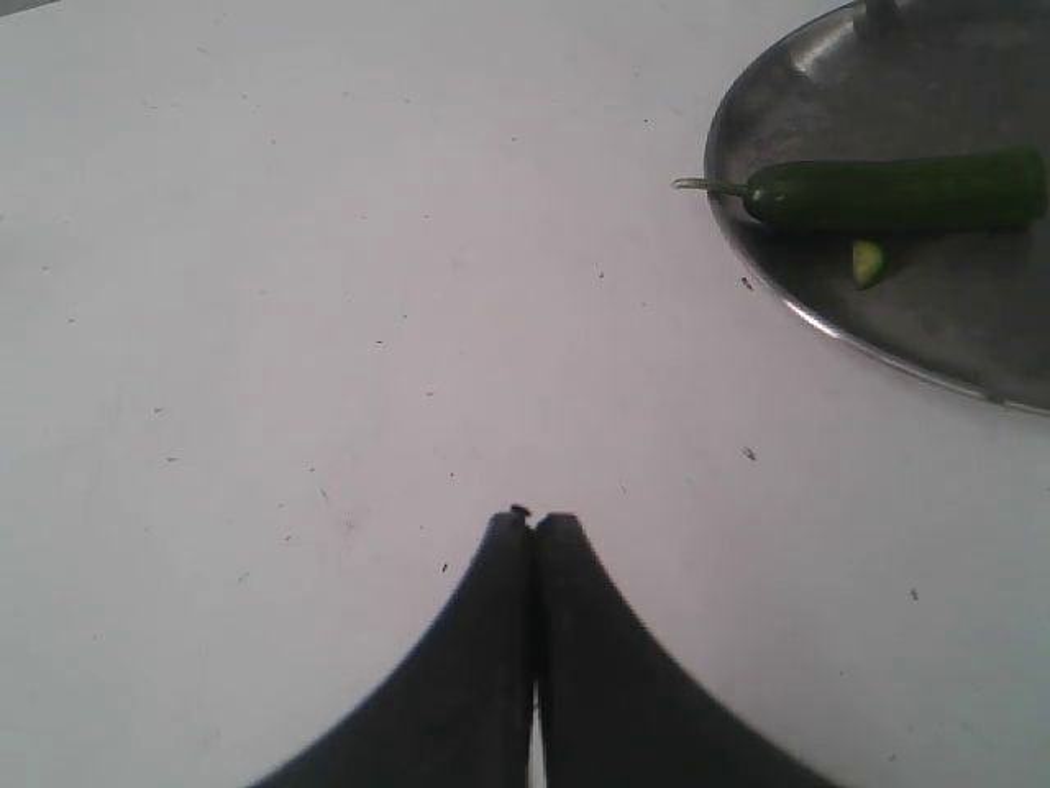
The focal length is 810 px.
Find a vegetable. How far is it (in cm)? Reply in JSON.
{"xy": [896, 187], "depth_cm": 27.8}
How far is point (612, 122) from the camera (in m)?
0.383
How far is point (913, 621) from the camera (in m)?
0.204
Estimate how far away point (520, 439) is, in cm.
26.4
